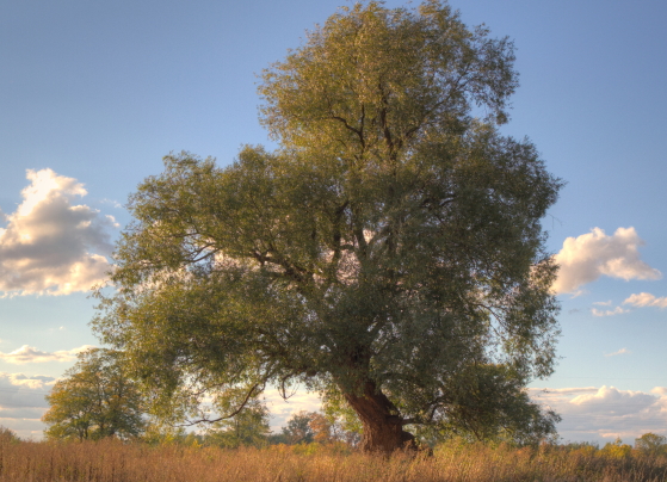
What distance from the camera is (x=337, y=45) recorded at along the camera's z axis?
71.3ft

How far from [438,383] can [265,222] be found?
7.56 m

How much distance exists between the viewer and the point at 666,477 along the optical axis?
17.6 metres

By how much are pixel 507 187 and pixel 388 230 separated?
491 centimetres

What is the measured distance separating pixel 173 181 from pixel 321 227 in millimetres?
5473

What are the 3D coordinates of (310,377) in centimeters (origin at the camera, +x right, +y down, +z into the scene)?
(-75, 456, 1923)

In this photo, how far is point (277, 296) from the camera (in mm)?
18066

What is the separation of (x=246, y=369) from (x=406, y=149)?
966 centimetres

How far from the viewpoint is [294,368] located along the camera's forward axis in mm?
18999

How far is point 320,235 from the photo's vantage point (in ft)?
66.6

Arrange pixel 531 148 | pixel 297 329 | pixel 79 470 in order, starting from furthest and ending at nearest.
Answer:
pixel 531 148, pixel 297 329, pixel 79 470

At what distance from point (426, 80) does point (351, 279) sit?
8440 mm

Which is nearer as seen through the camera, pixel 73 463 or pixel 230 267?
pixel 73 463

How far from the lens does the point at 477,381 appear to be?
1827 centimetres

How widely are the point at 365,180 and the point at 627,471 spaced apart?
12129 millimetres

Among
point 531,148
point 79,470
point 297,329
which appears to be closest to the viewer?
point 79,470

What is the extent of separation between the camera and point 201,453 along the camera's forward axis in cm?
1608

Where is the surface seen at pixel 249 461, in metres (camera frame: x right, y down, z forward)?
(-2.19, 5.76, 15.19)

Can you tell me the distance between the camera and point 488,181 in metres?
19.9

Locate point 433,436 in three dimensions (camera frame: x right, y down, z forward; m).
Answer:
(3.58, 6.95, 20.50)

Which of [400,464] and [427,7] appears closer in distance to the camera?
[400,464]

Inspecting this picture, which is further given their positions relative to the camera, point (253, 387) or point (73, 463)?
point (253, 387)

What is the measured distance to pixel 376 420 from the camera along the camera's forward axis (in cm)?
2004
